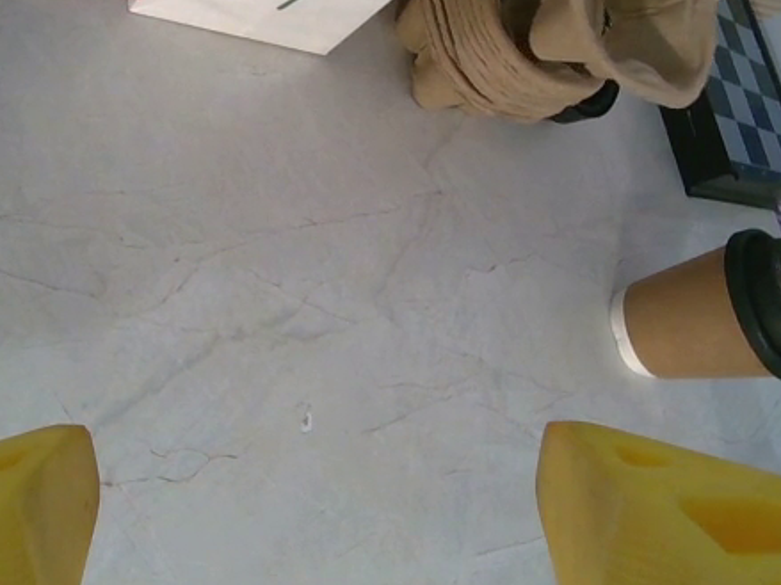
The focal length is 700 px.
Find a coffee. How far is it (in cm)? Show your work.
Pixel: (740, 310)
Edge pixels: (721, 377), (725, 246)
Apparent span = √((725 − 721)² + (377 − 246)²) = 131 px
True span ≈ 7.8 cm
Distance = focal length × true span / apparent span = 700 × 7.8 / 131 = 41.7 cm
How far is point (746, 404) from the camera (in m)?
0.527
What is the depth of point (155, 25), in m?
0.324
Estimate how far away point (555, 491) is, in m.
0.087
